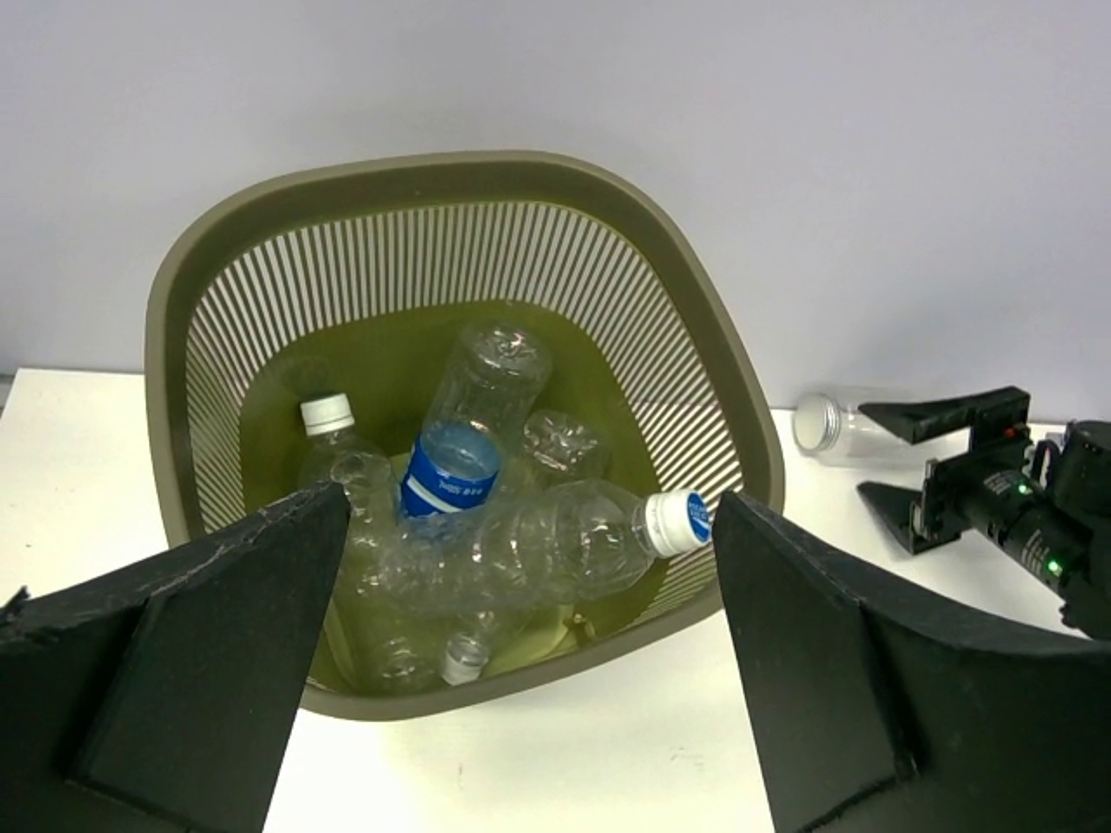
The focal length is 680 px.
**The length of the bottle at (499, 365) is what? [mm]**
around 137 mm

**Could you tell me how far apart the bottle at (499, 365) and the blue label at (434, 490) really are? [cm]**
around 10.4 cm

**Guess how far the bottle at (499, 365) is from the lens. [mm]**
around 417 mm

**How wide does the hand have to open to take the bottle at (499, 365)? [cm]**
around 5.3 cm

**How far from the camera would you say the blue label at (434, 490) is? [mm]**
around 462 mm

